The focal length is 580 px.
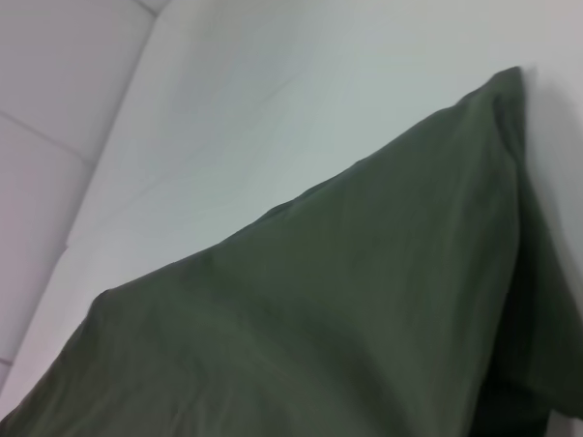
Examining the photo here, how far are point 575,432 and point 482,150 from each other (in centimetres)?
13.9

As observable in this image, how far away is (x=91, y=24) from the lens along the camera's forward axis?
1199mm

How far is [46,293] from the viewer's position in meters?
0.95

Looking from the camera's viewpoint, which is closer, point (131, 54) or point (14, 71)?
point (14, 71)

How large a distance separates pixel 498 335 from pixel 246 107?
17.52 inches

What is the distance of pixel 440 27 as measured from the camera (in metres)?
0.41

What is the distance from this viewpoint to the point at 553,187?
0.883 ft

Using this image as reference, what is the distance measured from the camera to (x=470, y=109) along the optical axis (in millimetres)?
322

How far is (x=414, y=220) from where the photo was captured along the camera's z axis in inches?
11.77

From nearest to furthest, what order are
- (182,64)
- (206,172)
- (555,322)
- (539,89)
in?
(555,322) < (539,89) < (206,172) < (182,64)

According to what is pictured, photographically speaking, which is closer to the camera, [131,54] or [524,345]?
[524,345]

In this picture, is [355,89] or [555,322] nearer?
[555,322]

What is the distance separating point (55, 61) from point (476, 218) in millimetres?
1053

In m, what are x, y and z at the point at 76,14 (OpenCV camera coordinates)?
(-0.425, -0.404, 1.183)

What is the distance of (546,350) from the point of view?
23.2 cm

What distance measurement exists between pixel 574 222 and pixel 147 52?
1.11m

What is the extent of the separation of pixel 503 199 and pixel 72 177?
3.143ft

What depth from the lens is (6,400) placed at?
0.84 metres

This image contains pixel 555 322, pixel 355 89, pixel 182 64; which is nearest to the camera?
pixel 555 322

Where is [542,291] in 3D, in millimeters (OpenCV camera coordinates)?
(105, 31, 245)

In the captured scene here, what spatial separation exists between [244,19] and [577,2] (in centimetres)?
55.1

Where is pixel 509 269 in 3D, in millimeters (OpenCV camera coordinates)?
(96, 22, 257)

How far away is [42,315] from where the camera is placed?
0.91 metres
